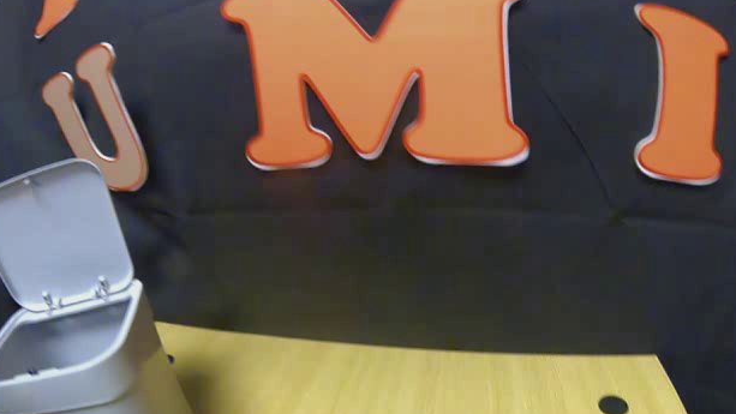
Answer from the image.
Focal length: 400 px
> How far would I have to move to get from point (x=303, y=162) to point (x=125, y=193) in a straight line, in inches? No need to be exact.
Roughly 15 inches.
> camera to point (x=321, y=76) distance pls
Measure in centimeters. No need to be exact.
Roughly 46 centimeters.
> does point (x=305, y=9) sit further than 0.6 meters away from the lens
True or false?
False.
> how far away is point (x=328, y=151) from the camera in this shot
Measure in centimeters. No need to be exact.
Roughly 51 centimeters.
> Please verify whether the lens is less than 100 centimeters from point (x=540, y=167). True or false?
True.
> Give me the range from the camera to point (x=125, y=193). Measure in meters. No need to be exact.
Roughly 0.63 meters.
